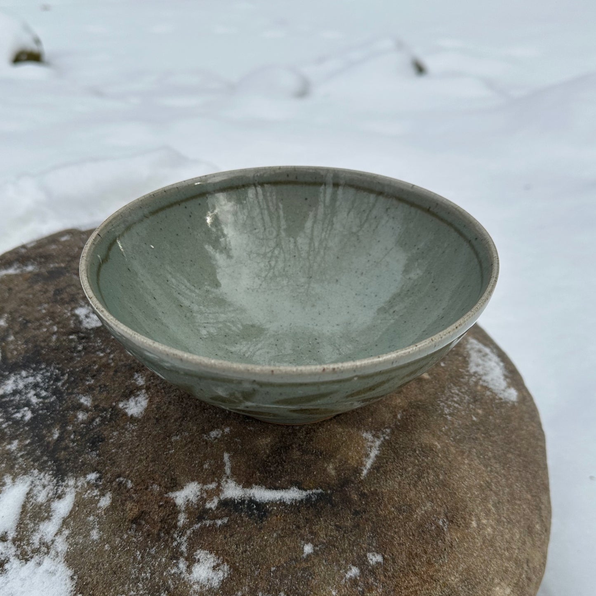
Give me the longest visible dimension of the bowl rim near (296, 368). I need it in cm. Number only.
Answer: 14.3
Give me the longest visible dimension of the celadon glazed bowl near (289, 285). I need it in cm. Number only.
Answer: 19.7
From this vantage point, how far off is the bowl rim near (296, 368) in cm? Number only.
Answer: 24.2
